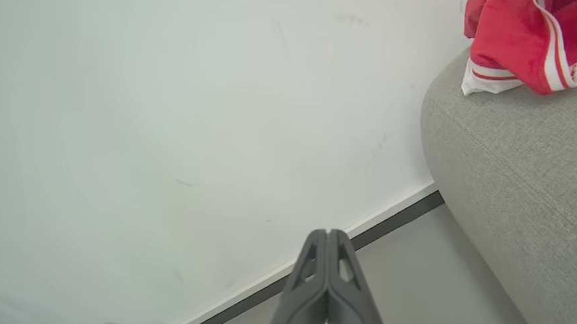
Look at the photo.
Estimate the camera's range to the point at (434,158). Use cm. Format: JSON Answer: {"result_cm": 41.8}
Camera distance of the point at (213,160)? Use cm. Format: JSON Answer: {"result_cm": 66.4}
Is the point at (44,277) further away from the camera than the point at (312,68)? Format: JSON Answer: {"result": true}
Tell me by how much the point at (480,269) is farther from the camera than the point at (566,142). Use cm. Format: JSON Answer: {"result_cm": 30.8}
Looking at this photo, what's the depth of the point at (310,123)? Use cm. Format: JSON Answer: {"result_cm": 63.0}
